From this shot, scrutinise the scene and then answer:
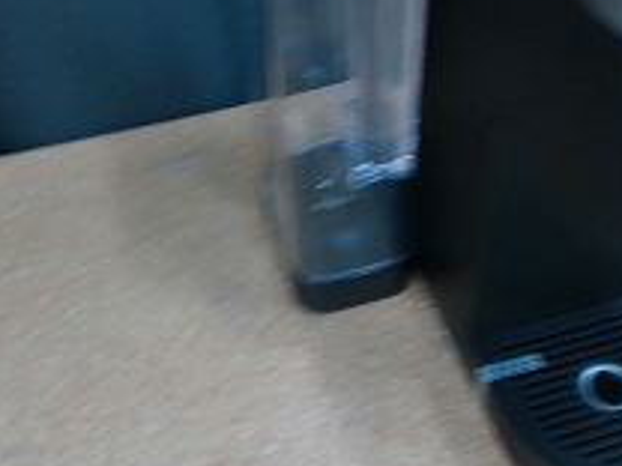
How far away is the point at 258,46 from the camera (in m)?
0.470

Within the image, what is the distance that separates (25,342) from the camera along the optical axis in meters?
0.556

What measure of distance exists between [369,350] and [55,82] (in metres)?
0.296

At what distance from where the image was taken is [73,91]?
0.654 m

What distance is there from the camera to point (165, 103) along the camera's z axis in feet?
2.239

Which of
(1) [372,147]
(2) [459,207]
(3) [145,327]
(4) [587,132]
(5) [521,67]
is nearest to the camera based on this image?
(4) [587,132]

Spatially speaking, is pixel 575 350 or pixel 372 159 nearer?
pixel 372 159

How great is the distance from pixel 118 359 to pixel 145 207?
124 mm

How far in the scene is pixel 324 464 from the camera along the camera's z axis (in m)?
0.489

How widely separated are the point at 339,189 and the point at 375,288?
8.1cm

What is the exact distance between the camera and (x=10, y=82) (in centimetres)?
63.8

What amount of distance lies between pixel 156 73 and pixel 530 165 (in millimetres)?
372

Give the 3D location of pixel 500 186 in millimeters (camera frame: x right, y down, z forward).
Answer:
(86, -21, 413)

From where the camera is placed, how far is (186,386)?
0.527m

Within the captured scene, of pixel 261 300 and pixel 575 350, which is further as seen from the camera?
pixel 261 300

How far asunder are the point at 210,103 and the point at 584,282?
32.7cm

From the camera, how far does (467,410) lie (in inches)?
19.89

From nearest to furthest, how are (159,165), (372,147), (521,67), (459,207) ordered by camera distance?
(521,67), (372,147), (459,207), (159,165)

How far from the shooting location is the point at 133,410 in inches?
20.44

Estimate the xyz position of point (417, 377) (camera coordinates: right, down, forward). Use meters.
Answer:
(0.060, 0.083, 0.521)

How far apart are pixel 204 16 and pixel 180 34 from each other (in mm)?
21

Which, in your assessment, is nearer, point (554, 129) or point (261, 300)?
point (554, 129)

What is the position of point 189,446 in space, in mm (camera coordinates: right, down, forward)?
(-65, 115, 501)
